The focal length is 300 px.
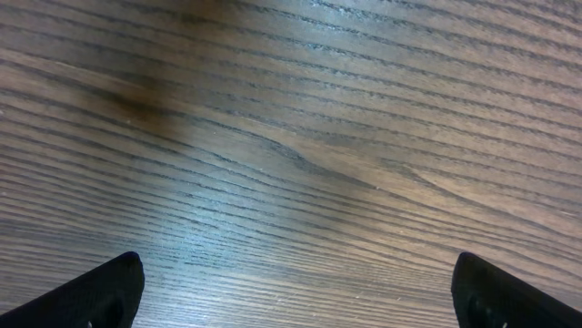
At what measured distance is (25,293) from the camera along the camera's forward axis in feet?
0.474

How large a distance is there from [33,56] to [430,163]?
0.168m

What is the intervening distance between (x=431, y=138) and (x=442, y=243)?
6.8 cm

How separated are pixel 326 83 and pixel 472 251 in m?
0.137

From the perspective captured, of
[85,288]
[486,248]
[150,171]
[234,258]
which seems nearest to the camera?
[85,288]

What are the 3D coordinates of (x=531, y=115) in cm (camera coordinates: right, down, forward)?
(11.5, -2.4, 14.0)

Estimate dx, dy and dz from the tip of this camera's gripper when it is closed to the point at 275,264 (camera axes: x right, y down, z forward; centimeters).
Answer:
(-0.8, 1.9, 6.3)

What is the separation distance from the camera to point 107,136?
0.386 ft

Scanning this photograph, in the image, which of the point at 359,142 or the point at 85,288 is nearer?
the point at 85,288

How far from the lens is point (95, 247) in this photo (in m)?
0.139

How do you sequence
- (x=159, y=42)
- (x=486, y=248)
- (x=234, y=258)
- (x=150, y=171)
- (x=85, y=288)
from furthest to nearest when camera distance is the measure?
(x=486, y=248)
(x=234, y=258)
(x=150, y=171)
(x=159, y=42)
(x=85, y=288)

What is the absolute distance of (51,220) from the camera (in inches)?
5.11

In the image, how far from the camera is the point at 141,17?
10.2 centimetres

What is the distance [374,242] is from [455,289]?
0.241 ft

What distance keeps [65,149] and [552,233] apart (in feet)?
0.854

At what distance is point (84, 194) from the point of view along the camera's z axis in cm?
12.7

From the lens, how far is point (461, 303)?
0.085m

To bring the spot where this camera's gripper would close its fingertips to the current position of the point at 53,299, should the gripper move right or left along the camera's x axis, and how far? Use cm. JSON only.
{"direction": "left", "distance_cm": 5.0}

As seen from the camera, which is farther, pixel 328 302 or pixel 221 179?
pixel 328 302

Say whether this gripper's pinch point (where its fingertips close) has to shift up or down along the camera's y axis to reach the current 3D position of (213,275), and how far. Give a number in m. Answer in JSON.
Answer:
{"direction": "down", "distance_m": 0.025}

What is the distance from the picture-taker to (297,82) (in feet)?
0.390

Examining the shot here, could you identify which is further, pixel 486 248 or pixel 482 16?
pixel 486 248

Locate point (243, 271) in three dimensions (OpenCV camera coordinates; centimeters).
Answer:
(-2.6, 5.7, 15.7)

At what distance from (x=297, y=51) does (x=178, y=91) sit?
0.160 feet

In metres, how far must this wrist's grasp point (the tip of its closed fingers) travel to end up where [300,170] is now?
0.051

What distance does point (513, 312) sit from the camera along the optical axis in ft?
0.216

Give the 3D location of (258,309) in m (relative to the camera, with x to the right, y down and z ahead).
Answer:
(-0.019, 0.084, 0.171)
